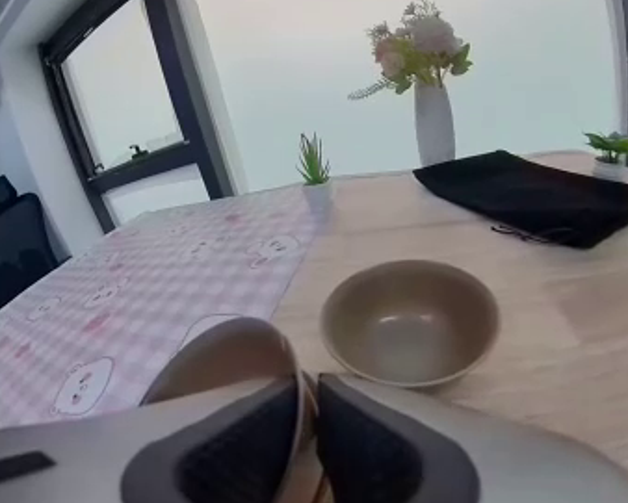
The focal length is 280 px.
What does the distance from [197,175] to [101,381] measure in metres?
1.098

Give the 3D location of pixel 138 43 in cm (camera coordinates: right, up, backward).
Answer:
(-77.8, 91.3, -93.0)

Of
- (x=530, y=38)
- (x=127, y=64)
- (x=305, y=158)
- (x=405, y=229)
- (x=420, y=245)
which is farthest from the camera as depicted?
(x=127, y=64)

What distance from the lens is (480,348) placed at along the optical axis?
155 mm

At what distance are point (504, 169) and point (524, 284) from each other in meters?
0.342

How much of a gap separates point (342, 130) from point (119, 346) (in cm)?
96.1

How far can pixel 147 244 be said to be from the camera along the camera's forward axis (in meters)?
0.587

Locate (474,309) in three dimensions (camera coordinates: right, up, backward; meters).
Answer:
(0.111, -0.041, -0.178)

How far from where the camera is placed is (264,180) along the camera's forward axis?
118.0 cm

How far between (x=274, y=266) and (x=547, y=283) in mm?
313

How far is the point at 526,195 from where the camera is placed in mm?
356

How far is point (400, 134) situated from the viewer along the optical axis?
3.081 ft

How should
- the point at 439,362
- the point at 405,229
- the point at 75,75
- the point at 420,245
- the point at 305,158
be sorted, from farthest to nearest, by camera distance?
1. the point at 75,75
2. the point at 305,158
3. the point at 405,229
4. the point at 420,245
5. the point at 439,362

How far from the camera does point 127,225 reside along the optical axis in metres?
0.817

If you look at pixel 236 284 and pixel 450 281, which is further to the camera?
pixel 236 284

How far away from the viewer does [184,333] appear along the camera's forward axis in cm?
28.5

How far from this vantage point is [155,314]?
329 mm

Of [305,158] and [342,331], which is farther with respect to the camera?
[305,158]

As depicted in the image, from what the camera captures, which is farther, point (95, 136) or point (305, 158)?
point (95, 136)

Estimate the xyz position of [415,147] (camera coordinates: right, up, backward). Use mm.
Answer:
(369, 376, -946)

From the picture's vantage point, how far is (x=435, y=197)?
451mm

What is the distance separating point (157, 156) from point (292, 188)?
880 mm

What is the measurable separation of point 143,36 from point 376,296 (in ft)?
4.661
